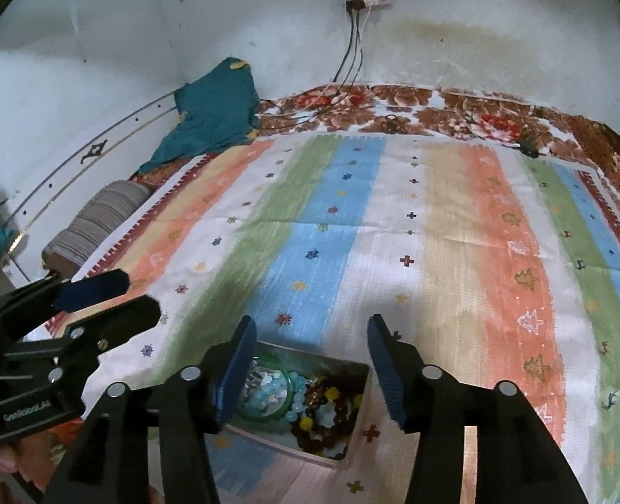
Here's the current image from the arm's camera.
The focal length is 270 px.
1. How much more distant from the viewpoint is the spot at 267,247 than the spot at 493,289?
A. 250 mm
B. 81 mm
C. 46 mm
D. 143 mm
D.
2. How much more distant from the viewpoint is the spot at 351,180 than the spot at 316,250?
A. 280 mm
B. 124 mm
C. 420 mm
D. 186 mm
B.
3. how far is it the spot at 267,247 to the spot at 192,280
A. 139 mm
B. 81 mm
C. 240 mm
A.
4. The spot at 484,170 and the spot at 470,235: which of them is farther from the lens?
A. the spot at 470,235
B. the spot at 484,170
B.
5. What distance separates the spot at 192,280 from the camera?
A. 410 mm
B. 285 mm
A.
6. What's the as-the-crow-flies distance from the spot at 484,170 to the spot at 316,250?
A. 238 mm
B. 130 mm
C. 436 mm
C.
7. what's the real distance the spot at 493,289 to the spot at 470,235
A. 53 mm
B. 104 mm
B.
